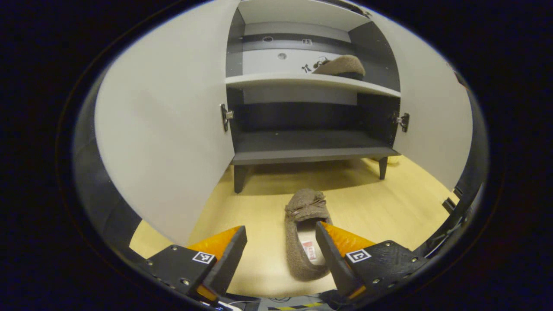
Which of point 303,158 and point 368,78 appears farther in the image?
point 368,78

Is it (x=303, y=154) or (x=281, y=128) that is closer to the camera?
(x=303, y=154)

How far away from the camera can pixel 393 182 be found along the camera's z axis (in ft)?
1.154

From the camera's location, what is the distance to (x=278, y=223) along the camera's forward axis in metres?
0.280

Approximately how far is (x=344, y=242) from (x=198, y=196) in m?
0.204

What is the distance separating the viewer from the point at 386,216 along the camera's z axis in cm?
24.3

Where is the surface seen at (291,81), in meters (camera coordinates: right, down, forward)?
(0.032, -0.206, 0.281)

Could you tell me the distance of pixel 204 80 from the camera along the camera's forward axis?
0.575 feet

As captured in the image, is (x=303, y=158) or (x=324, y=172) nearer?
(x=303, y=158)

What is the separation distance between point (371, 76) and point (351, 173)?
0.455 metres

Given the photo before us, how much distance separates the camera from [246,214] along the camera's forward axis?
1.012ft

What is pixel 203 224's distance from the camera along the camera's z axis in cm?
26.9

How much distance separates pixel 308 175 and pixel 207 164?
0.324 meters

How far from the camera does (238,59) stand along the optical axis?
382mm

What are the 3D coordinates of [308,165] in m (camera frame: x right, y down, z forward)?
(0.111, 0.032, 0.497)

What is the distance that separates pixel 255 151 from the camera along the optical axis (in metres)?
0.349

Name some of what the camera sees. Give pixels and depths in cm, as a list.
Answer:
- pale wood-grain floor (380, 207): 27.6 cm
- tall white shoe cabinet (311, 80): 24.4 cm

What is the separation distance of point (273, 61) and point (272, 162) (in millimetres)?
468
